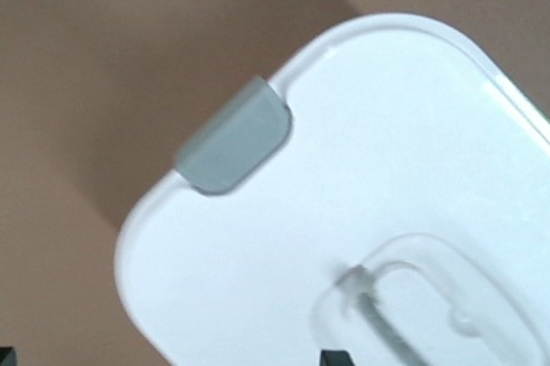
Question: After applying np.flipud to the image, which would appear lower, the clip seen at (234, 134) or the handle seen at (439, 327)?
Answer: the clip

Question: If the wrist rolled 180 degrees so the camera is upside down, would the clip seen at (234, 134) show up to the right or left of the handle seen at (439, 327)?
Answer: right

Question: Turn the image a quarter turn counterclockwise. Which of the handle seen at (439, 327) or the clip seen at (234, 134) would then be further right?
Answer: the handle

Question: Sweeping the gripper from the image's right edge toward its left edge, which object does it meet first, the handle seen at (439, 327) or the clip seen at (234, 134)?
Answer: the handle

